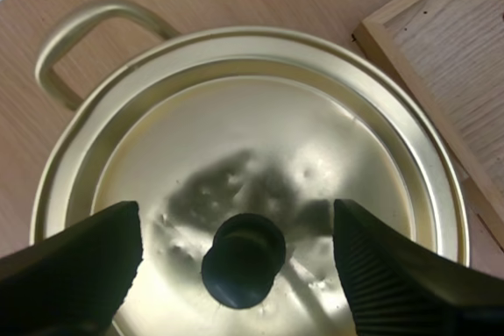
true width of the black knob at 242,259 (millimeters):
23
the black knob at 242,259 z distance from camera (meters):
0.106
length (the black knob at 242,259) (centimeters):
3.3
